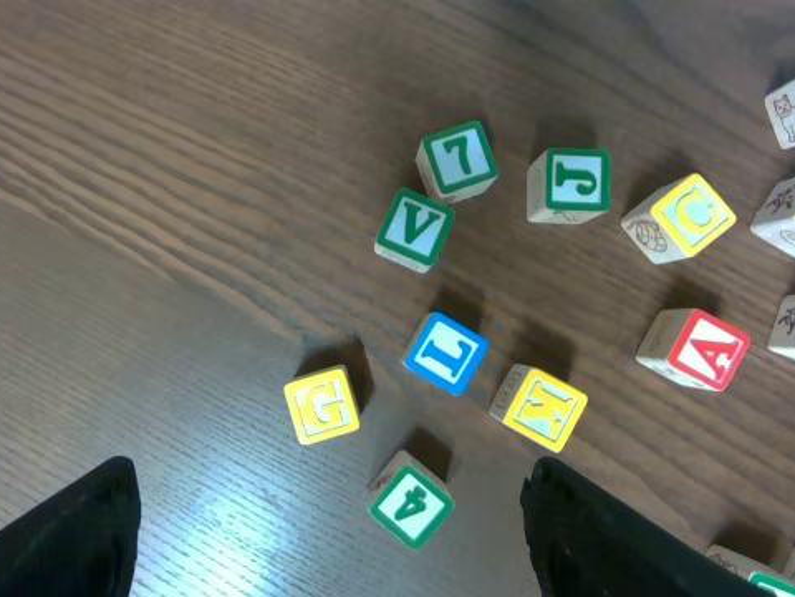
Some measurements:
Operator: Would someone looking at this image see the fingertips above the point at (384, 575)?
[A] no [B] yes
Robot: [B] yes
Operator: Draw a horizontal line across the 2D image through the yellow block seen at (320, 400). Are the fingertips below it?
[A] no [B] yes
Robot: [B] yes
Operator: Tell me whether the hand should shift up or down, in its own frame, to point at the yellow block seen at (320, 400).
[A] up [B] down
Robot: [B] down
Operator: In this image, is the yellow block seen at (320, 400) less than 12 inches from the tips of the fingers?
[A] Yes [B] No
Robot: [A] Yes
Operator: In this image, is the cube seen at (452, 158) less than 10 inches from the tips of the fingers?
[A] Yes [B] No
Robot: [A] Yes
